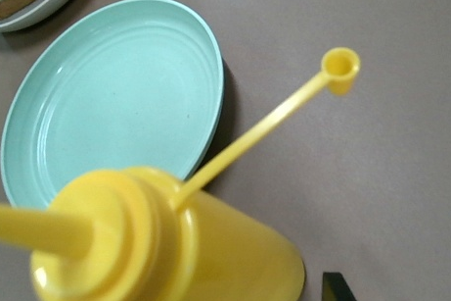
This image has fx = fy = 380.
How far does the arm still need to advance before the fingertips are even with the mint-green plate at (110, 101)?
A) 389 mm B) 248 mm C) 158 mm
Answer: C
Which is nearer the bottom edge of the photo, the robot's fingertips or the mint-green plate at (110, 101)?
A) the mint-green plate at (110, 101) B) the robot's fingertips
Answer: B
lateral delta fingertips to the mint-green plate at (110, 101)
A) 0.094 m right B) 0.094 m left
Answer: B
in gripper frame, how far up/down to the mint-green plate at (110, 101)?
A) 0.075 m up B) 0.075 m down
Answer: A
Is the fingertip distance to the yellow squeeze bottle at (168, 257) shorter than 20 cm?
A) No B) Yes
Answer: B
